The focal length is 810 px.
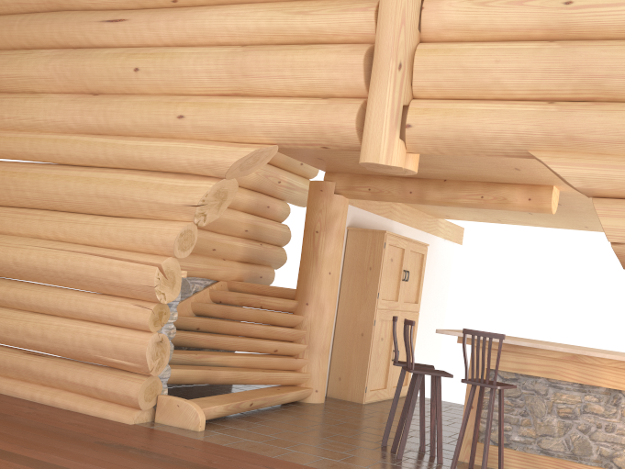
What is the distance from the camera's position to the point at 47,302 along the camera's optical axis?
27.2ft

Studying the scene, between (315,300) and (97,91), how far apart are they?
389cm

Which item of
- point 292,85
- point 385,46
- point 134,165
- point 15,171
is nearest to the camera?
point 385,46

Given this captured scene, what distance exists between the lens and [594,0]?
246 inches

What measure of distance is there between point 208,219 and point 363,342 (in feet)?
13.0

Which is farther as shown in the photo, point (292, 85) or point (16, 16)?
point (16, 16)

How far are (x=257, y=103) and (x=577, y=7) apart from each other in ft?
9.29

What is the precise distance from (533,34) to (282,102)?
223cm

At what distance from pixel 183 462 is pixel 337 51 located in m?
3.68

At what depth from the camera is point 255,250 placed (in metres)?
11.6

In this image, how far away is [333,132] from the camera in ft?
23.2

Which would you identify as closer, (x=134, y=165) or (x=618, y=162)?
(x=618, y=162)

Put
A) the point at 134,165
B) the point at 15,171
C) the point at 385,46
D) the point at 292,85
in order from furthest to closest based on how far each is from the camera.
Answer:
the point at 15,171 > the point at 134,165 > the point at 292,85 > the point at 385,46

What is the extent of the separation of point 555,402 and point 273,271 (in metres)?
5.48

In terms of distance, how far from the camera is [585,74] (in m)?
6.17

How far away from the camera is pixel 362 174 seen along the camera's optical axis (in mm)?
10600

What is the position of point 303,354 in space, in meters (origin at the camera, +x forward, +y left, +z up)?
(10.56, 0.12, -1.57)

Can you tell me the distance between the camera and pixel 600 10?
622 centimetres

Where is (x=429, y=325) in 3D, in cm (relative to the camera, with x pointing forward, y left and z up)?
(1514, -220, -170)

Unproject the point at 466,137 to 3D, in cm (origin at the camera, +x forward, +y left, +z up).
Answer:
(654, -123, 77)

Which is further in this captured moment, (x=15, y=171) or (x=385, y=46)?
(x=15, y=171)

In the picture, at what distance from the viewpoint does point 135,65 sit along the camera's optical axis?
8106 mm

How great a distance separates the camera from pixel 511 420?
7760 millimetres
